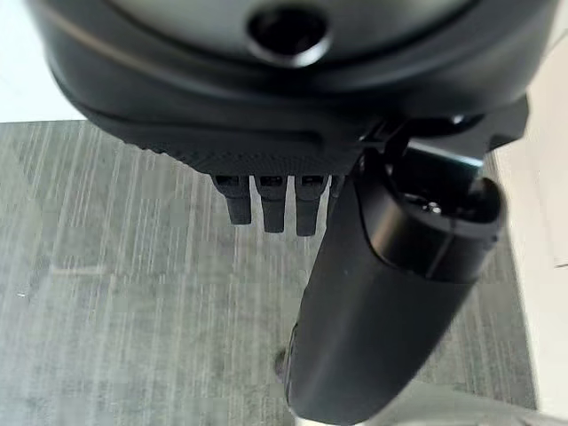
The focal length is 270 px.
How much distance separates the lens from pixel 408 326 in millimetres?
64

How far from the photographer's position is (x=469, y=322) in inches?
22.56

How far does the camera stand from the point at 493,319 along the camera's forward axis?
0.574 meters

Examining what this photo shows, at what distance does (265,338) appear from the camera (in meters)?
0.483

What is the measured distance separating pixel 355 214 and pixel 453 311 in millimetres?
33

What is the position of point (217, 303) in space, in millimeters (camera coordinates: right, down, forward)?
(-146, 150, 498)

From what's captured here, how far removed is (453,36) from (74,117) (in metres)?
0.781

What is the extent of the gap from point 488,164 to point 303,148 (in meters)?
0.771

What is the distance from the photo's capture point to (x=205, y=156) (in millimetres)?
71

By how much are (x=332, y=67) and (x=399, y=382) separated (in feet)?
0.266

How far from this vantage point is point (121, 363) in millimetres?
482

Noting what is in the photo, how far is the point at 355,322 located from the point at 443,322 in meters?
0.021

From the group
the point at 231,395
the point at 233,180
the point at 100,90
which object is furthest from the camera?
the point at 231,395

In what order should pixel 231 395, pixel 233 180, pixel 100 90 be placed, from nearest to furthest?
pixel 100 90
pixel 233 180
pixel 231 395

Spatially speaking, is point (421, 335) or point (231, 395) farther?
point (231, 395)

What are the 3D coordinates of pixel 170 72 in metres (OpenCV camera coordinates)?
(-0.022, -0.026, 0.046)

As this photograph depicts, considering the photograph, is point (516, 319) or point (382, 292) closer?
point (382, 292)

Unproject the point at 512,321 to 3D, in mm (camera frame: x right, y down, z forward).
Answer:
(458, 211, 572)

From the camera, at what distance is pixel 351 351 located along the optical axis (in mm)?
75

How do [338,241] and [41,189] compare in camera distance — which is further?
[41,189]

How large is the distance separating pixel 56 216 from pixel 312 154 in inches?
26.48

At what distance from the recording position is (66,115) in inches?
23.09

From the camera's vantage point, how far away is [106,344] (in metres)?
0.487
